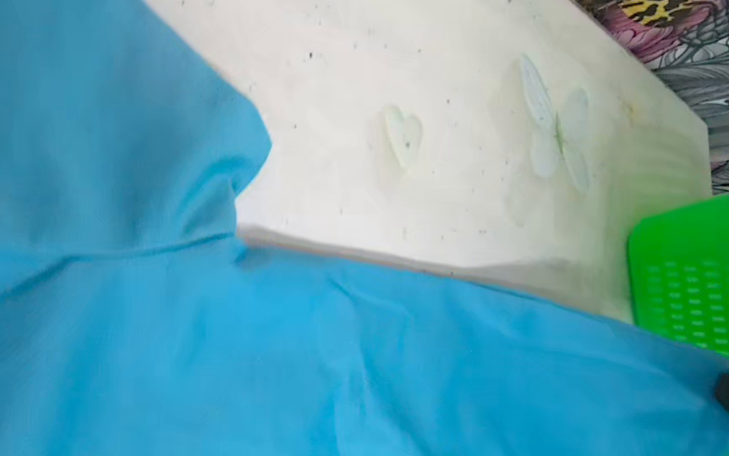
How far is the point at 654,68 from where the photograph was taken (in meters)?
0.710

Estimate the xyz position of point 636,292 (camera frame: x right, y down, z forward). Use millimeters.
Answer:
(201, 45, 544)

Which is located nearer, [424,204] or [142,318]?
[142,318]

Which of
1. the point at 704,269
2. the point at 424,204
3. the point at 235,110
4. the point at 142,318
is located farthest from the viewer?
the point at 704,269

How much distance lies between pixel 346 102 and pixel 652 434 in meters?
0.272

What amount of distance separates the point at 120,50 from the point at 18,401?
12.4 cm

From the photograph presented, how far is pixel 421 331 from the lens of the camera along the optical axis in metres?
0.329

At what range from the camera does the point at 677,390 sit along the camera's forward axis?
1.401 ft

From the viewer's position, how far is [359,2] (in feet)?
1.056

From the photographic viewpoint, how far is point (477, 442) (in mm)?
364

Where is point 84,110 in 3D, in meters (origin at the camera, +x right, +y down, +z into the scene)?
(-0.100, -0.040, 0.185)

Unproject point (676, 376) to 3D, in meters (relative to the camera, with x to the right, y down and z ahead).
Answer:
(0.176, 0.082, 0.427)

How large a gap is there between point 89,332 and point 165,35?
4.54 inches

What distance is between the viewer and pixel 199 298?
216 millimetres

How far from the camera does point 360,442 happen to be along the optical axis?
287mm

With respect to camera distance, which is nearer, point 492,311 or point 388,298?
point 388,298

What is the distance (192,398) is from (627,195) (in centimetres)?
45.8

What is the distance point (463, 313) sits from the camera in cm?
35.6

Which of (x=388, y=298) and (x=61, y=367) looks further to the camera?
(x=388, y=298)

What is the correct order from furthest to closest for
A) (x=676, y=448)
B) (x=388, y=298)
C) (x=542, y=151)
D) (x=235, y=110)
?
(x=542, y=151)
(x=676, y=448)
(x=388, y=298)
(x=235, y=110)

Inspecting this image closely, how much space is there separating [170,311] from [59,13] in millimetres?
111

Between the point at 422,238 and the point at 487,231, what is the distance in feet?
0.222

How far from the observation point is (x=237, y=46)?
25.1cm
